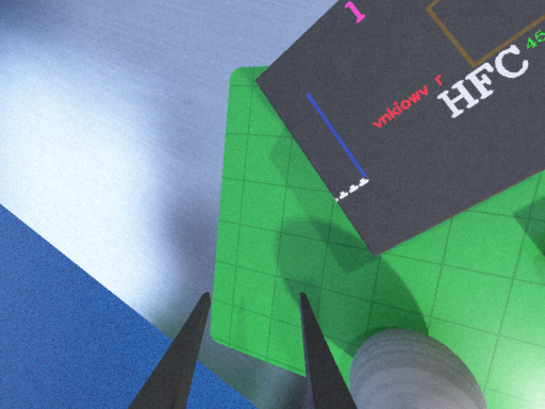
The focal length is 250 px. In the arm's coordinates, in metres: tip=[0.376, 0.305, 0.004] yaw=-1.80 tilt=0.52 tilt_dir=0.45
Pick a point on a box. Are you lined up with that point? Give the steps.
Box: pixel (415, 107)
Where the gripper would land: (298, 251)
Error right in the picture ≈ 0.064 m
Error up in the picture ≈ 0.082 m
Picture right, in the arm's axes = (cos(yaw), sin(yaw)) = (cos(-1.80), sin(-1.80)) = (-0.227, -0.974)
Picture up, in the arm's axes = (-sin(yaw), cos(yaw)) = (0.974, -0.227)
Move = error right * picture right + error up * picture up = 0.064 * (-0.227, -0.974) + 0.082 * (0.974, -0.227) = (0.065, -0.081) m
Target = tip + move = (0.376, 0.305) + (0.065, -0.081) = (0.441, 0.224) m
Distance to move = sqrt(0.065^2 + (-0.081)^2) = 0.104 m
Lined up (within 0.02 m)? 0.104 >= 0.02, so no
